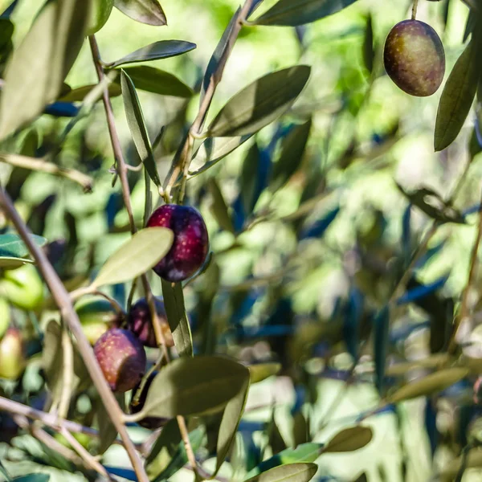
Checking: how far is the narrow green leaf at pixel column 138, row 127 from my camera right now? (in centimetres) 26.0 centimetres
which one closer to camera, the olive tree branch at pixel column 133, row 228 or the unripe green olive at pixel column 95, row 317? the olive tree branch
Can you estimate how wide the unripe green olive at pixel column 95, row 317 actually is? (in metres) 0.014 metres
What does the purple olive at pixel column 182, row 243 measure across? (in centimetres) 1.6 centimetres
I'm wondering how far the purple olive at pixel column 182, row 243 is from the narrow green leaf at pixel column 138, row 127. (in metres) 0.032 metres
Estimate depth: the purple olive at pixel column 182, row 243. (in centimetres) 26.5 centimetres
